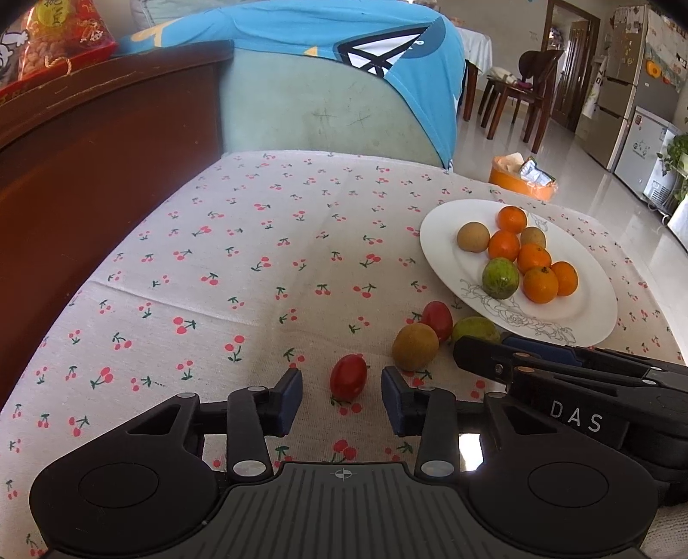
[request] For the cherry-print cloth at pixel (241, 267) and the red tomato at pixel (348, 377), how much farther from the camera is the first (centimetres)?
[reply] 7.2
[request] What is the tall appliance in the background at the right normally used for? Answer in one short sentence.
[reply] It looks like a refrigerator, which is used to keep food cold.
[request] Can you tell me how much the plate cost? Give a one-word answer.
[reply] Unknown
[request] What's the range from the camera to the brown fruit at pixel (415, 346) (centimetres)?
[reply] 17.6
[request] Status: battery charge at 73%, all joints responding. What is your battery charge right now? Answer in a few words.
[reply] It's at 73%.
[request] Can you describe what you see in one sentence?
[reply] My black gripper is over a cherry-print cloth with a small red fruit between its jaws, near some other small fruits and a white plate of orange, brown and green ones, with a room in the background.
